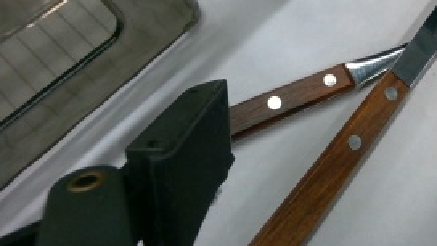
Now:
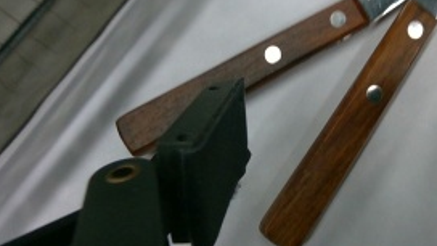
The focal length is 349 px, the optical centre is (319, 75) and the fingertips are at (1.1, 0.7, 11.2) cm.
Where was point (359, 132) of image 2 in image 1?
[339, 173]
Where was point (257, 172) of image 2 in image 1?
[248, 205]
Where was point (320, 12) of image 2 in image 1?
[316, 73]
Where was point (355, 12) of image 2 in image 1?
[344, 76]
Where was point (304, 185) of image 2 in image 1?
[288, 215]
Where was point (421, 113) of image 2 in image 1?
[395, 165]
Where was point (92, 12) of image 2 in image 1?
[134, 56]
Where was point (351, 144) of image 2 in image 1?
[332, 182]
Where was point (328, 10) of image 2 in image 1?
[322, 72]
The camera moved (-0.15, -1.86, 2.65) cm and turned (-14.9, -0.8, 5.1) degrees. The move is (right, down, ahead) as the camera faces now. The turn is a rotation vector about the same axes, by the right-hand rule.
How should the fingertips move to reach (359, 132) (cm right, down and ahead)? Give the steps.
Same point in image 1: (339, 173)
Lens distortion: small
Corrected for the turn = (339, 173) rotated by (14.9, 0.8, -5.1) degrees = (347, 78)
Parallax in y = 78 - 132 = -54 px
Pixels from centre = 78 - 75 = 3 px
Depth = (focal length * move down - pixels from centre * move ahead) / parallax = (349 * (-1.86) - 3 * 2.65) / (-54) = (-649.14 - 7.95) / (-54) = -657.09 / (-54) = 12.2 cm
Right of the camera = (x - centre x) * depth / focal length = (359 - 319) * 12.2 / 349 = 1.4 cm
Down from the camera = (y - centre y) * depth / focal length = (132 - 75) * 12.2 / 349 = 2.0 cm
From the fingertips = (right, down, depth) - fingertips = (1.4, 2.0, 12.2) - (1.1, 0.7, 11.2) = (0.3, 1.3, 1.0) cm
Would the fingertips close on that exact spot? maybe
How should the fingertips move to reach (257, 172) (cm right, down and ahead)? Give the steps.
Same point in image 1: (248, 205)
Lens distortion: small
Corrected for the turn = (248, 205) rotated by (14.9, 0.8, -5.1) degrees = (264, 114)
Parallax in y = 114 - 172 = -58 px
Pixels from centre = 114 - 75 = 39 px
Depth = (focal length * move down - pixels from centre * move ahead) / parallax = (349 * (-1.86) - 39 * 2.65) / (-58) = (-649.14 - 103.35) / (-58) = -752.49 / (-58) = 13.0 cm
Right of the camera = (x - centre x) * depth / focal length = (257 - 319) * 13.0 / 349 = -2.3 cm
Down from the camera = (y - centre y) * depth / focal length = (172 - 75) * 13.0 / 349 = 3.6 cm
From the fingertips = (right, down, depth) - fingertips = (-2.3, 3.6, 13.0) - (1.1, 0.7, 11.2) = (-3.4, 2.9, 1.8) cm
Would the fingertips close on that exact spot? no
